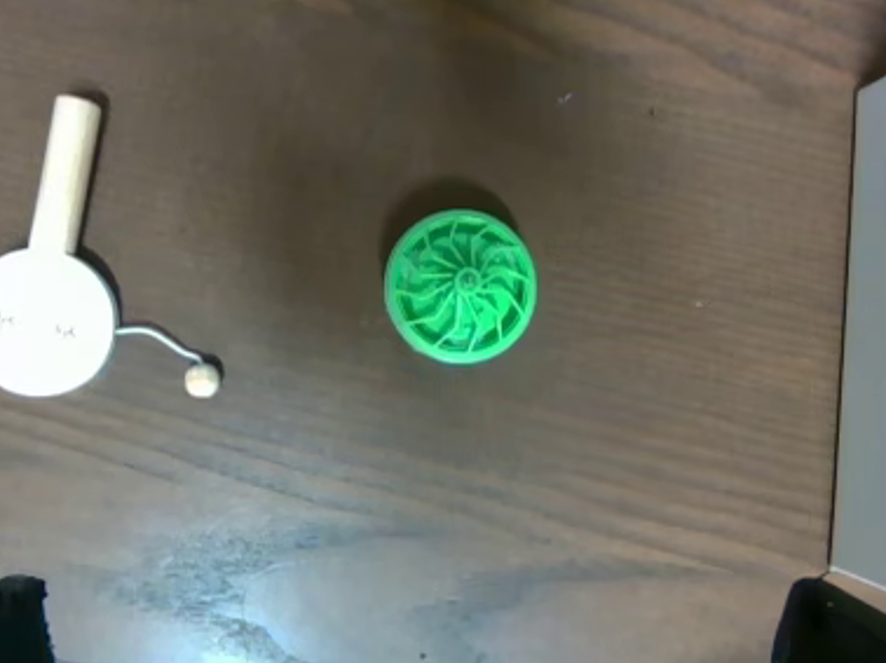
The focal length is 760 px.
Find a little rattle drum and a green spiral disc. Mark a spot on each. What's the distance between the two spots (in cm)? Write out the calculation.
Little rattle drum: at (38, 317), depth ≈ 25.8 cm
Green spiral disc: at (462, 286), depth ≈ 25.2 cm
Gap in the image plane ≈ 14.4 cm
Depth gap = 25.8 − 25.2 = 0.6 cm
Straight-line distance = √(gap in the image plane² + depth gap²) = √(14.4² + 0.6²) = 14.4 cm
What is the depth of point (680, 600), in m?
0.285
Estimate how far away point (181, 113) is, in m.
0.274
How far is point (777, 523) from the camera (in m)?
0.289
